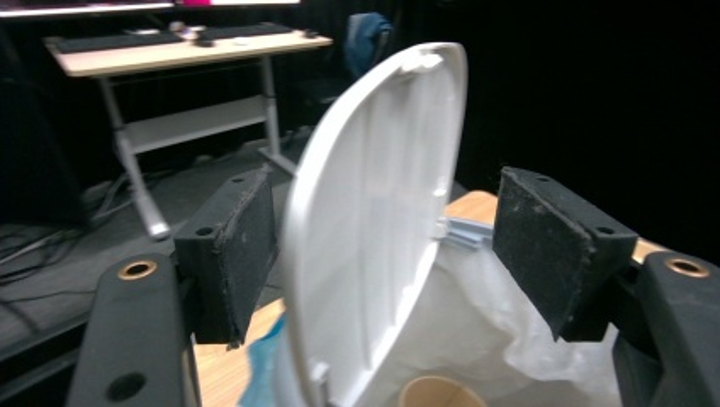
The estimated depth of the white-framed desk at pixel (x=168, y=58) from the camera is 1.3 m.
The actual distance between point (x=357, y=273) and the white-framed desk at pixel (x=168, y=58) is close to 1.5 m.
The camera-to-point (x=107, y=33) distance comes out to 1.5 m.
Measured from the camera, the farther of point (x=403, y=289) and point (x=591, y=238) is point (x=403, y=289).
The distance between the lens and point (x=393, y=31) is 1.5 m.
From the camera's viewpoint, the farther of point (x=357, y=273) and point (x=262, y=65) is point (x=262, y=65).
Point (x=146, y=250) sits 1.5 m from the camera.
